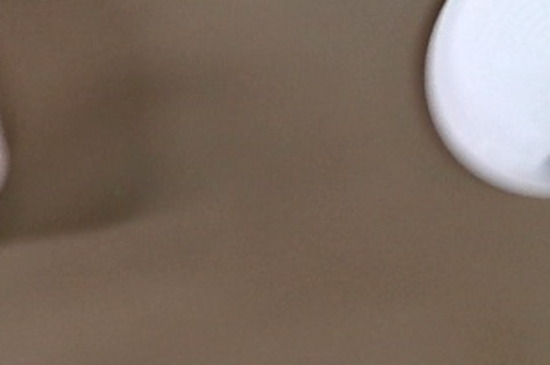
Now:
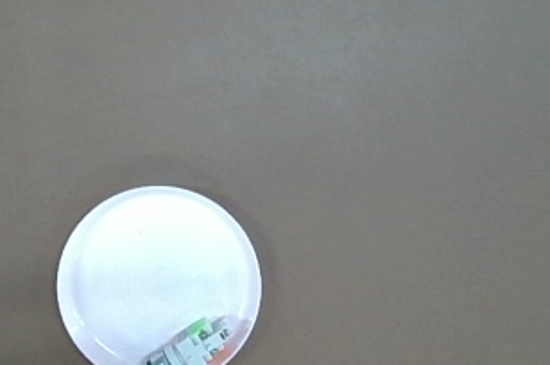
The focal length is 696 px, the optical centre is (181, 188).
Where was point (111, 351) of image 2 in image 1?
[502, 155]
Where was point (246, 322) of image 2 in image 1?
out of view
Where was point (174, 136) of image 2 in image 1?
out of view
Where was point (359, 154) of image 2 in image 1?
out of view
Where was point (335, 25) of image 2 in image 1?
out of view
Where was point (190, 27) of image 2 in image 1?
out of view
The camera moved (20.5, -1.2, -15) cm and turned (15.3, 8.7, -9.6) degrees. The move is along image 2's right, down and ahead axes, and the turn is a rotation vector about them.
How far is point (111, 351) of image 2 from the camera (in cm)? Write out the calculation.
Same point in image 1: (502, 155)
Lens distortion: small
Without the rotation = (502, 155) rotated by (-15.3, -8.7, 9.6) degrees = (375, 384)
Shift in x = 375 - 111 = 264 px
Pixels from centre = 375 - 181 = 194 px
Depth = (focal length * move right - pixels from centre * move ahead) / shift = (696 * 20.5 - 194 * (-15)) / 264 = (14268 - (-2910)) / 264 = 17178 / 264 = 65.1 cm
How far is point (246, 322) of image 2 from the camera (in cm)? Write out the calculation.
Same point in image 1: out of view, so can't triangulate
Depth by eye ≈ 63.2 cm
